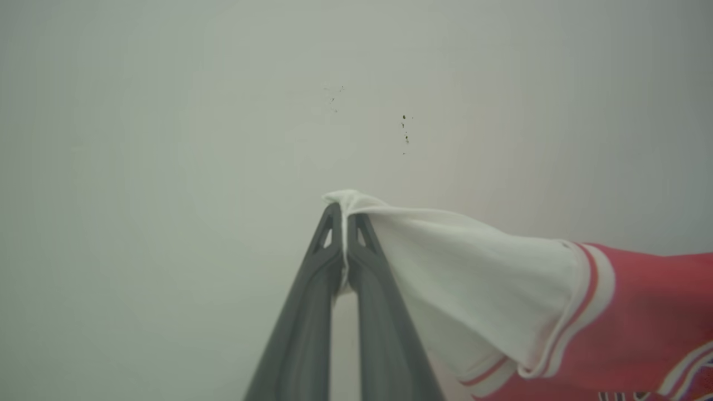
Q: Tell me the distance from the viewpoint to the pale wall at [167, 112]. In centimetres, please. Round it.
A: 29
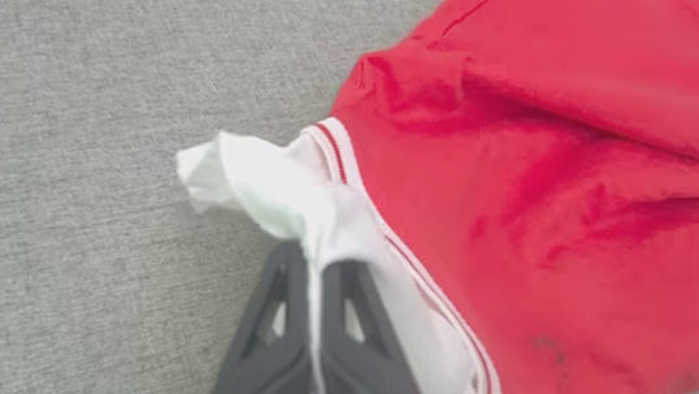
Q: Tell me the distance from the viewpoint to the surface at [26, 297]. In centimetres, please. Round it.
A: 19
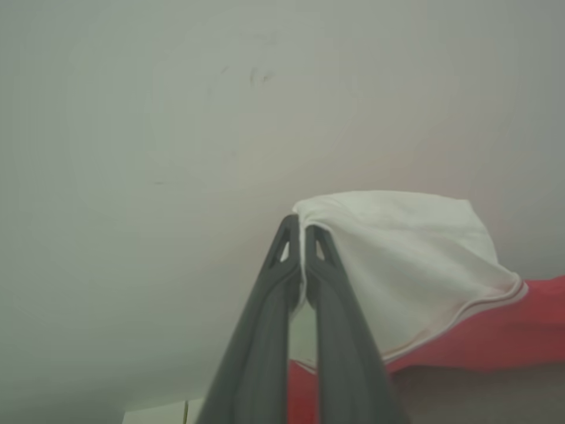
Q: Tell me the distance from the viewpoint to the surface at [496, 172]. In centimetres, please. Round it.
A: 32
